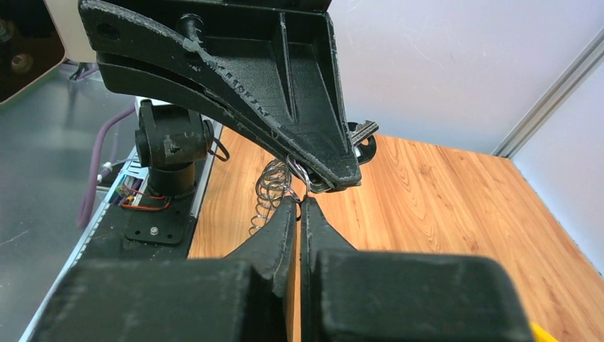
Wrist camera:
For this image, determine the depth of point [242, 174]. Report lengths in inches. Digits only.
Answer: 20.6
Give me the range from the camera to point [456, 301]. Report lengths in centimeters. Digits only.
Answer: 3.1
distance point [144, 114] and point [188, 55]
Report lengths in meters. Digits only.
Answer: 0.261
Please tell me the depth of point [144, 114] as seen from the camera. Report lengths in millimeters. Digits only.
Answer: 343
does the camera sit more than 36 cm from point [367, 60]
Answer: yes
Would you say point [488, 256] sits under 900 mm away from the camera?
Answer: yes
